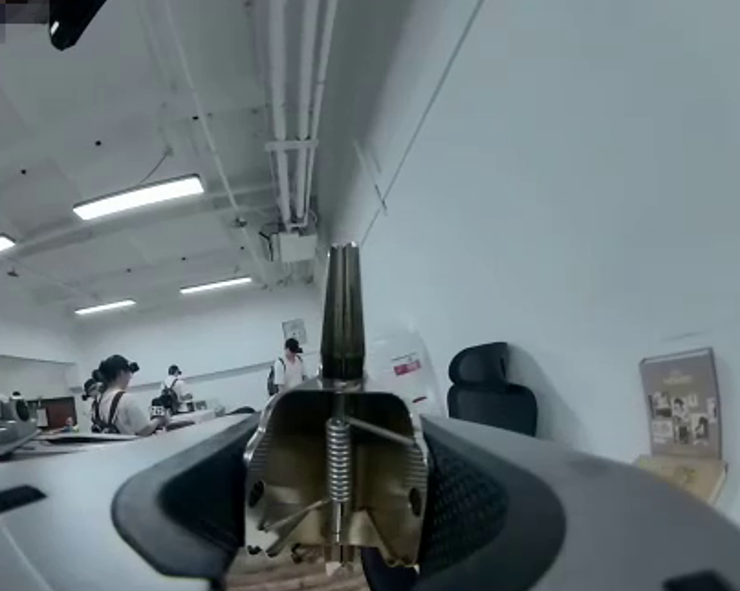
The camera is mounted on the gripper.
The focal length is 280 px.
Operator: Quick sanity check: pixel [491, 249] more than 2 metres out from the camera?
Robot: no
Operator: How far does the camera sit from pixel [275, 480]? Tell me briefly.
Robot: Around 0.078 metres.
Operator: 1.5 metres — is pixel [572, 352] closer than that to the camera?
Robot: yes
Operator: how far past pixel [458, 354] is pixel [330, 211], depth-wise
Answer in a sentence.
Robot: Depth difference is 2.149 metres.
